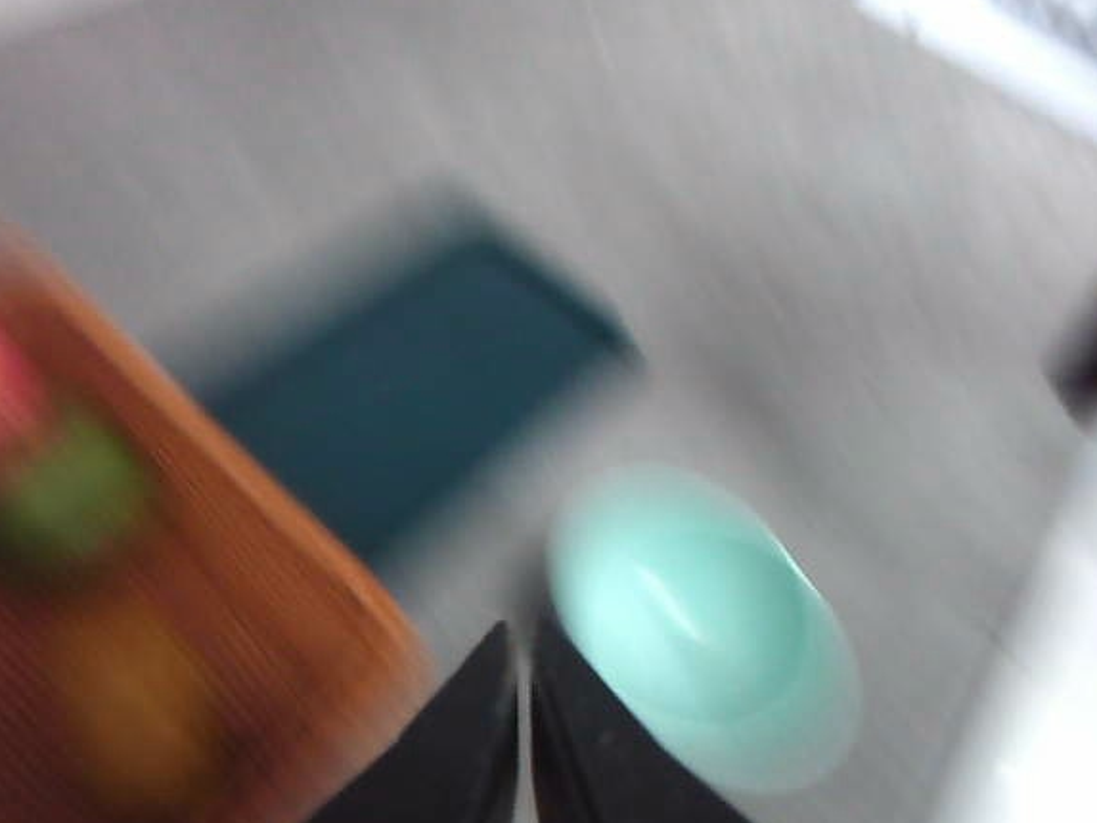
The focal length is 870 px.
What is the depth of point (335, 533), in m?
0.428
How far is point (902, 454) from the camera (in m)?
0.539
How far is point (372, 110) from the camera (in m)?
0.635
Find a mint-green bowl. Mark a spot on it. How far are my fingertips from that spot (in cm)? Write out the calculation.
Where the fingertips would meet: at (532, 646), depth: about 12.3 cm
Mint-green bowl: at (688, 607), depth: about 43.9 cm
Forward = object depth - fingertip depth = 43.9 - 12.3 = 31.6 cm
Right of the fingertips: about 8.1 cm
Down from the fingertips: about 5.6 cm
Straight-line distance = sqrt(forward^2 + right^2 + down^2) = sqrt(31.6^2 + 8.1^2 + 5.6^2) = 33.1 cm
